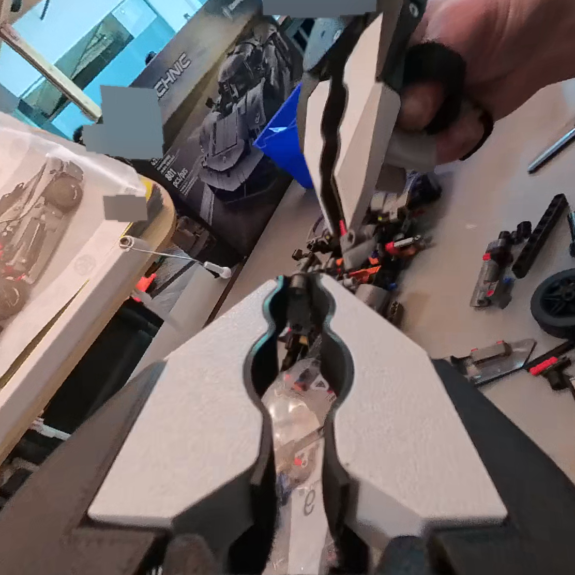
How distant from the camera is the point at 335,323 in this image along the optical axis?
0.349 ft

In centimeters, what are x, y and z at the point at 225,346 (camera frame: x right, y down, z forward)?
(-1.4, 1.4, 9.9)

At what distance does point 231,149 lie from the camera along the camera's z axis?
0.659 metres

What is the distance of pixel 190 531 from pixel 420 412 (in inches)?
1.82

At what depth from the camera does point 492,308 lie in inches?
11.24

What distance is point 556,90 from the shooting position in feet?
1.282

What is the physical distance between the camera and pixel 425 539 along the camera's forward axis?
0.058 meters

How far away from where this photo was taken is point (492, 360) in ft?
0.847

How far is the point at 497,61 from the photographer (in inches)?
9.27

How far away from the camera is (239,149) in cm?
67.0

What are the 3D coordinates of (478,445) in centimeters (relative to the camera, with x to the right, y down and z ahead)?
(3.4, 2.8, 7.1)

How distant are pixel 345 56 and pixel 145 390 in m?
0.222

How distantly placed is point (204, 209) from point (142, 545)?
58.9 cm

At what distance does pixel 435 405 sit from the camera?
0.262 ft

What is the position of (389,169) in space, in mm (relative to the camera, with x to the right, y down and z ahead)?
(59, -66, 241)
